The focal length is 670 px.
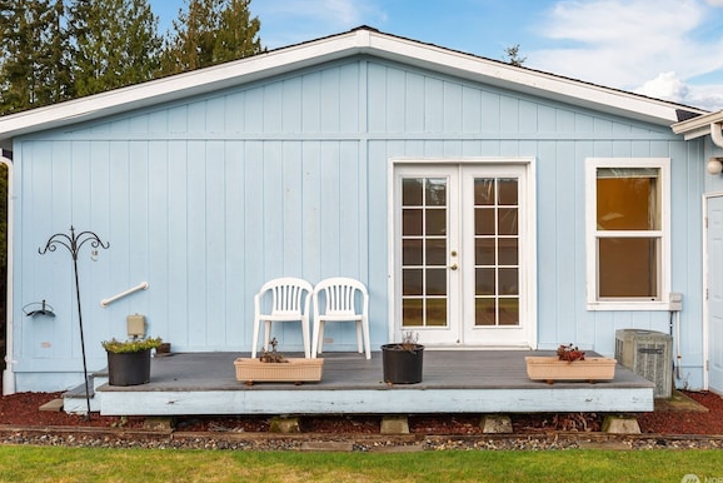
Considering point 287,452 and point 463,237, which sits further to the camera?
point 463,237

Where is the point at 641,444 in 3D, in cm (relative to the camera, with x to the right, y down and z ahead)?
(194, 141, 462)

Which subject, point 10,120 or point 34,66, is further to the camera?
point 34,66

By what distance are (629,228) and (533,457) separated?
111 inches

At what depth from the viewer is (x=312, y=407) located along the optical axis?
15.8 feet

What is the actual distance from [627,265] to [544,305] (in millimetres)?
856

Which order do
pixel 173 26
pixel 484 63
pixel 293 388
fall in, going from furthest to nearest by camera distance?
pixel 173 26
pixel 484 63
pixel 293 388

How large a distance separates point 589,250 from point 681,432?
1815mm

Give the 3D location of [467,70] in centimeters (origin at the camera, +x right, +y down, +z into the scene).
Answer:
(92, -149, 582)

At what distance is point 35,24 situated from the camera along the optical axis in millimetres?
18613

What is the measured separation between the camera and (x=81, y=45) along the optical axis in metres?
17.3

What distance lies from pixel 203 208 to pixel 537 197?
10.0 ft

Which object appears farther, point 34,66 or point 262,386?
point 34,66

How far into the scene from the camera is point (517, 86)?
5968 mm

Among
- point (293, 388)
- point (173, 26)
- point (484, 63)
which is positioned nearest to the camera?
point (293, 388)

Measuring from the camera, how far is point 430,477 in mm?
3845

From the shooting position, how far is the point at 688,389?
6.04 meters

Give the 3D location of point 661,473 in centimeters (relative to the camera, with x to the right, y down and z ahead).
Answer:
(176, 136, 391)

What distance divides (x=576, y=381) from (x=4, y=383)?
491 cm

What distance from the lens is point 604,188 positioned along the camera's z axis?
614 centimetres

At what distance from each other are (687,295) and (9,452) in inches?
219

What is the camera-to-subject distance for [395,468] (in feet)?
13.1

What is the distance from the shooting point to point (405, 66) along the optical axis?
6107mm
